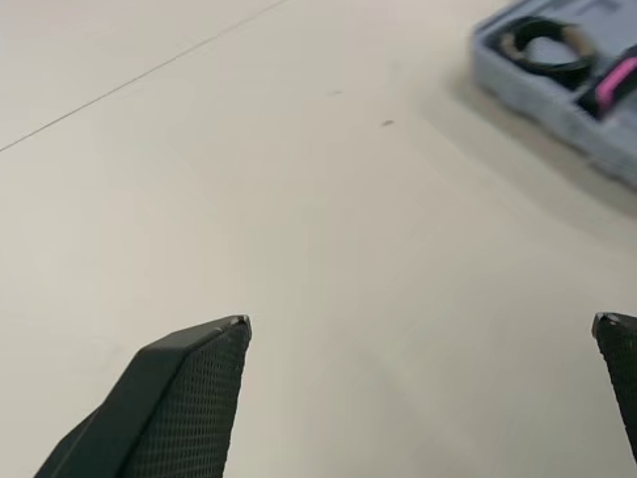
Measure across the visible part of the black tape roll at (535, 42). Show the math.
Actual size ≈ 4.5 cm
Opposite edges: (502, 29), (594, 66)
Size in the image = √((594 − 502)² + (66 − 29)²) = 99 px
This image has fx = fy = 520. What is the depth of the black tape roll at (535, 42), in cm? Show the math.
Distance = focal length × actual size / size in the image = 520 × 4.5 / 99 = 23.6 cm
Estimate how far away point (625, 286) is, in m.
0.181
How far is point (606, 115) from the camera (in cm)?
21.2
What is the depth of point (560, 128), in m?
0.214
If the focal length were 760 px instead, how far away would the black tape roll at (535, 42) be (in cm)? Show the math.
Distance = focal length × actual size / size in the image = 760 × 4.5 / 99 = 34.5 cm
